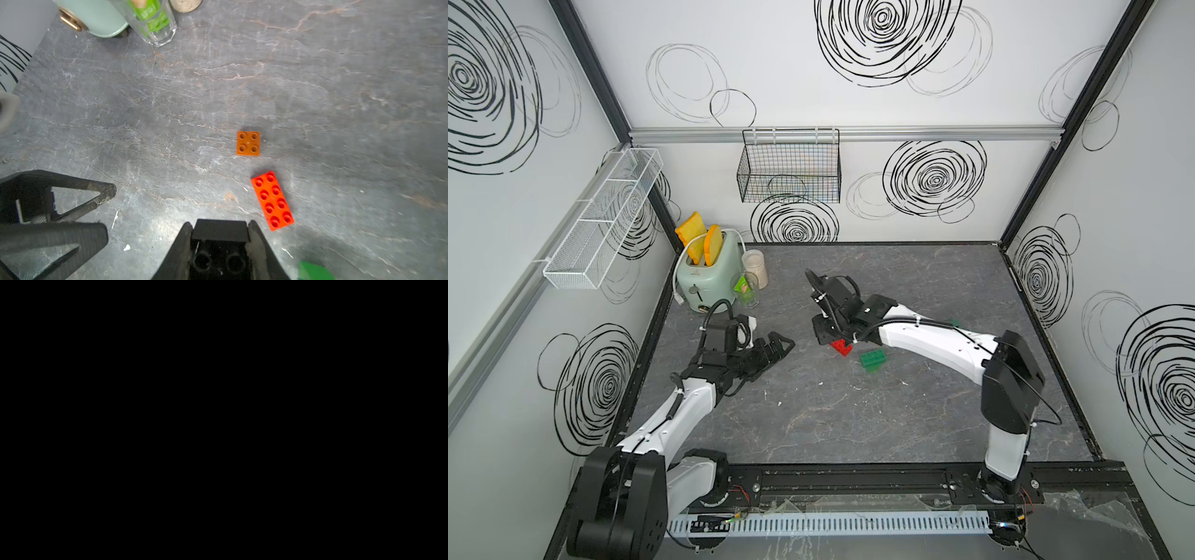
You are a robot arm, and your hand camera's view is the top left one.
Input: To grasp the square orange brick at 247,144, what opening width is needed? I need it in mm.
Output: 32 mm
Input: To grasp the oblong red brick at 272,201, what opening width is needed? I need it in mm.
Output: 32 mm
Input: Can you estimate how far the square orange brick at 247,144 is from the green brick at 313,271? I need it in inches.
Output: 6 in
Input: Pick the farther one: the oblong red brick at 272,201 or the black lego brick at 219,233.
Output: The oblong red brick
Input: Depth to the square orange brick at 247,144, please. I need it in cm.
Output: 22 cm
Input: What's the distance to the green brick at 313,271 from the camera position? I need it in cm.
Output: 19 cm
